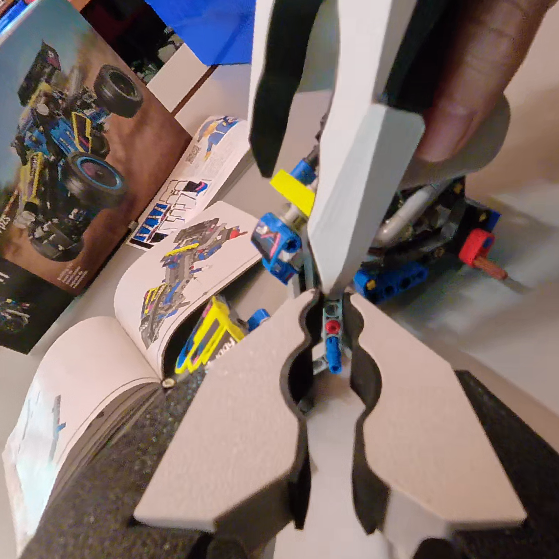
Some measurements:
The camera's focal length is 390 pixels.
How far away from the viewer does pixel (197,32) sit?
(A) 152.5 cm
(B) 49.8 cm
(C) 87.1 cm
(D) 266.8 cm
(B)
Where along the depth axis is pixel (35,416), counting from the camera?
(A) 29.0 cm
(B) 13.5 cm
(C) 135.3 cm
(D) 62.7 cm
(A)
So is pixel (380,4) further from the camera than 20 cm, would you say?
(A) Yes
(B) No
(B)
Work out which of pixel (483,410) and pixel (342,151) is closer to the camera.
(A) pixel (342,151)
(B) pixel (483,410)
(B)
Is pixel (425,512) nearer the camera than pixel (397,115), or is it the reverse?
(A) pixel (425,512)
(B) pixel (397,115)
(A)
